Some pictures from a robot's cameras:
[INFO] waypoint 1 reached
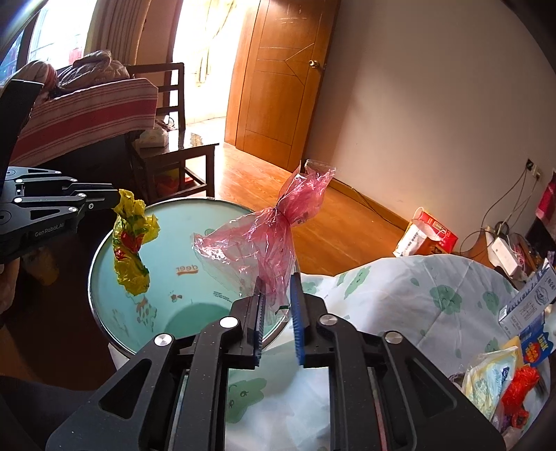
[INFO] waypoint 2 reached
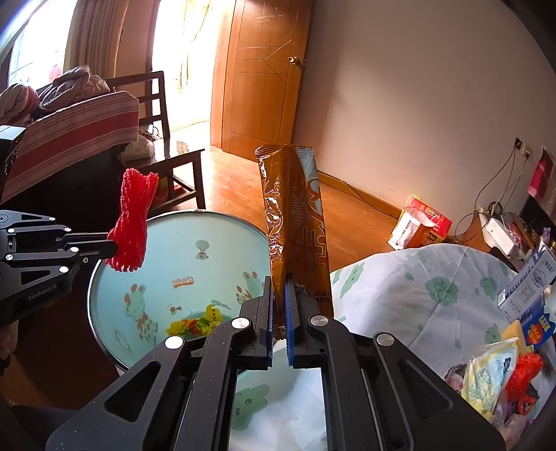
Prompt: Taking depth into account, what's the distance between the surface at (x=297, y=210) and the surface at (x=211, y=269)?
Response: ~0.250 metres

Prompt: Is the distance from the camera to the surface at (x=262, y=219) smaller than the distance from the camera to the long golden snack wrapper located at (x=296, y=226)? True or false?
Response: false

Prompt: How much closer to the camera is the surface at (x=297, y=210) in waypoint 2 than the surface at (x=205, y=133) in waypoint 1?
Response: 2.419 metres

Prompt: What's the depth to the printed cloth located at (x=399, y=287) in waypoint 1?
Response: ~0.198 metres

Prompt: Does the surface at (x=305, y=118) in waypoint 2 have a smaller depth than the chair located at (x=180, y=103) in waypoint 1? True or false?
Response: false

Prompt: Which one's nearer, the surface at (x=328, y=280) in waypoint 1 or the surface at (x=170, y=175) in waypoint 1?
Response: the surface at (x=328, y=280) in waypoint 1

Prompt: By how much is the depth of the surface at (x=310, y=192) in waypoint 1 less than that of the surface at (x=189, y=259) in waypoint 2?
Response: 0.175 metres

